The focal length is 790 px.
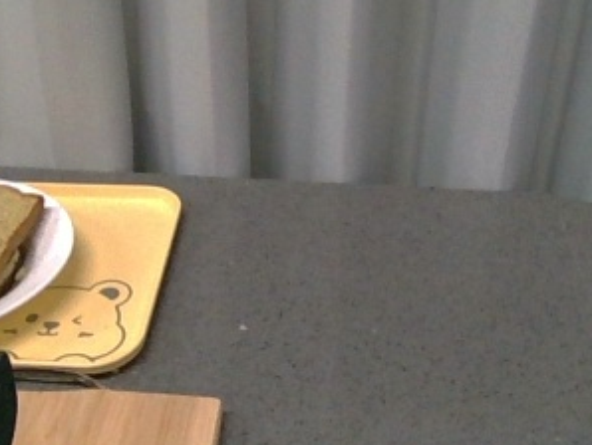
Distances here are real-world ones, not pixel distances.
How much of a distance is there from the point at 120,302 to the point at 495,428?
26.5 cm

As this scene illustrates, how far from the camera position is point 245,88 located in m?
0.709

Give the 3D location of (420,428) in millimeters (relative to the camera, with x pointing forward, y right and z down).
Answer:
(472, 72, 121)

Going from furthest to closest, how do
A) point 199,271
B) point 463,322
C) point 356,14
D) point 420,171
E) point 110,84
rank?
point 420,171 > point 110,84 > point 356,14 > point 199,271 > point 463,322

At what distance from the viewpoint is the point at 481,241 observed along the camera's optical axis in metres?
0.648

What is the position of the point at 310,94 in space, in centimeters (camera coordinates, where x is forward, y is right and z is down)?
(71.0, 1.3, -11.5)

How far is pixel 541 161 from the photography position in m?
0.741

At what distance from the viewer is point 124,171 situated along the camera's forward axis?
738mm

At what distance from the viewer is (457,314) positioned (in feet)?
1.850

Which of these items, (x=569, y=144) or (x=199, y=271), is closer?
(x=199, y=271)

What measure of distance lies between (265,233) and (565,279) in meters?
0.234

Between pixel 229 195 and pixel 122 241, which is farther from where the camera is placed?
pixel 229 195

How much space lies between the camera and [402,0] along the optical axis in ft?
2.214

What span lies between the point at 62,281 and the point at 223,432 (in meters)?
0.194

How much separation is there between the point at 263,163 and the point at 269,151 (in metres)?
0.015

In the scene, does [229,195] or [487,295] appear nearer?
[487,295]

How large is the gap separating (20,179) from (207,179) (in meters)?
0.172

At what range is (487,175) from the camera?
0.724 meters

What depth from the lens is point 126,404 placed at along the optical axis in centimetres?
46.2

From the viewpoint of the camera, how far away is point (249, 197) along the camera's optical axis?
2.301 feet

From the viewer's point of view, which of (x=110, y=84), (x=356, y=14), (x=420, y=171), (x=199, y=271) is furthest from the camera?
(x=420, y=171)

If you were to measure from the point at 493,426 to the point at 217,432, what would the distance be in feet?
0.535

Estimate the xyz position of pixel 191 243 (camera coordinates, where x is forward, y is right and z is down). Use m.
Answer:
(0.636, -0.084, 0.017)
